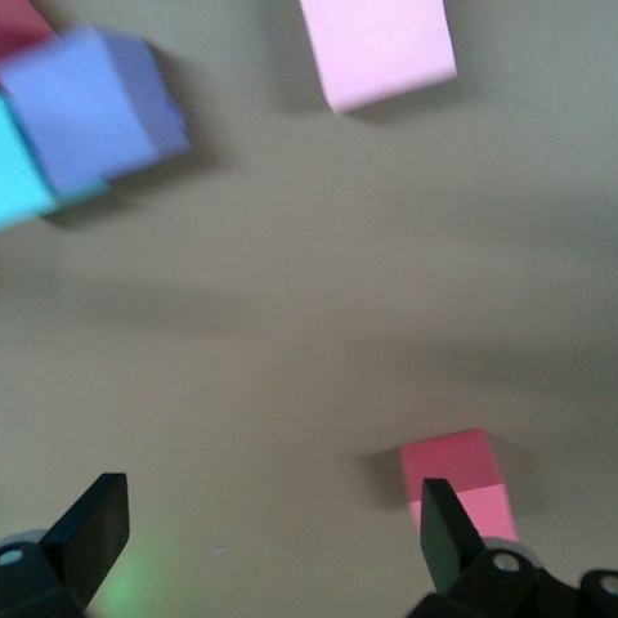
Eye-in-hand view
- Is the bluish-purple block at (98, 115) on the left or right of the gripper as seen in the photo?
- left
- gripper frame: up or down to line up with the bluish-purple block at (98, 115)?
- up
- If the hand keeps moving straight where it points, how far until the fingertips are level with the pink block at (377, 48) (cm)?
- around 7.2 cm
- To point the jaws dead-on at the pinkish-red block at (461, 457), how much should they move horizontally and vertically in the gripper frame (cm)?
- 11.6 cm to the right, 5.1 cm down
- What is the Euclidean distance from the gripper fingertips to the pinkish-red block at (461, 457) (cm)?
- around 21.4 cm
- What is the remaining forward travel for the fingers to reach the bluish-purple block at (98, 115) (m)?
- around 0.092 m
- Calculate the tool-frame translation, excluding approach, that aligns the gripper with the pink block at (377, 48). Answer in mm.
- 42 mm to the right, 175 mm up
